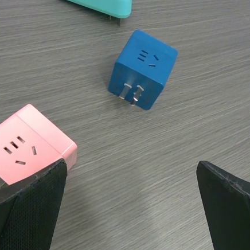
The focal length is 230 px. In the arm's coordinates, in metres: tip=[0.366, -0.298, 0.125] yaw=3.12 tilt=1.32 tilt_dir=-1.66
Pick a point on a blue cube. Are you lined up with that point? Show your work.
Blue cube: pixel (143, 70)
Going straight down, the gripper lands at: (109, 196)
Gap right in the picture ≈ 0.020 m
Gap up in the picture ≈ 0.123 m
Picture right, in the arm's axes = (cos(yaw), sin(yaw)) = (cos(3.12), sin(3.12)) = (-1.000, 0.022)
Picture up, in the arm's axes = (-sin(yaw), cos(yaw)) = (-0.022, -1.000)
Move = gap right · picture right + gap up · picture up = 0.020 · (-1.000, 0.022) + 0.123 · (-0.022, -1.000) = (-0.023, -0.123) m
Target = tip + move = (0.366, -0.298) + (-0.023, -0.123) = (0.343, -0.421) m
Length of the move = √((-0.023)² + (-0.123)²) = 0.125 m
Lined up (within 0.02 m)? 0.125 ≥ 0.02, so no
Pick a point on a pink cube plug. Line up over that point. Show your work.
Pink cube plug: pixel (21, 150)
Going straight down, the gripper lands at: (109, 196)
Gap right in the picture ≈ -0.081 m
Gap up in the picture ≈ 0.021 m
Picture right, in the arm's axes = (cos(yaw), sin(yaw)) = (cos(3.12), sin(3.12)) = (-1.000, 0.022)
Picture up, in the arm's axes = (-sin(yaw), cos(yaw)) = (-0.022, -1.000)
Move = gap right · picture right + gap up · picture up = -0.081 · (-1.000, 0.022) + 0.021 · (-0.022, -1.000) = (0.081, -0.023) m
Target = tip + move = (0.366, -0.298) + (0.081, -0.023) = (0.447, -0.321) m
Length of the move = √(0.081² + (-0.023)²) = 0.084 m
Lined up before moving (within 0.02 m)? 0.084 ≥ 0.02, so no
